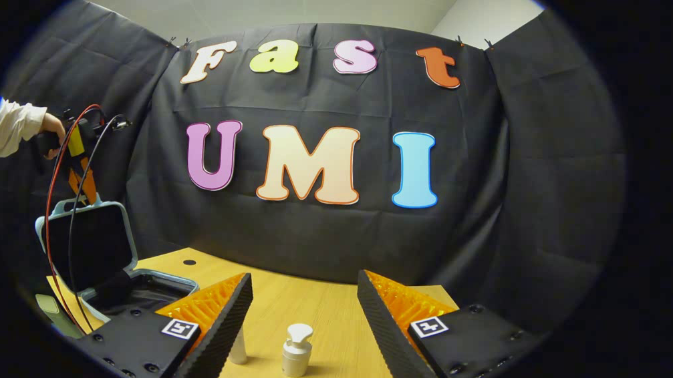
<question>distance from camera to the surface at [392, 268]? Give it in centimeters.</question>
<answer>71.9 centimeters</answer>
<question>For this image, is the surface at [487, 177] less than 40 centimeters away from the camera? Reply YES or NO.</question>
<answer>NO</answer>
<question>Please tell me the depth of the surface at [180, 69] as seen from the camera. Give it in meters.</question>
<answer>0.766 meters</answer>
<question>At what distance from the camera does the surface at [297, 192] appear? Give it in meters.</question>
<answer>0.735 meters</answer>
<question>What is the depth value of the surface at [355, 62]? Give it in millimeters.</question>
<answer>801 millimeters</answer>
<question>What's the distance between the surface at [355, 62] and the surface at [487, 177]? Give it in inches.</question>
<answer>31.4 inches</answer>
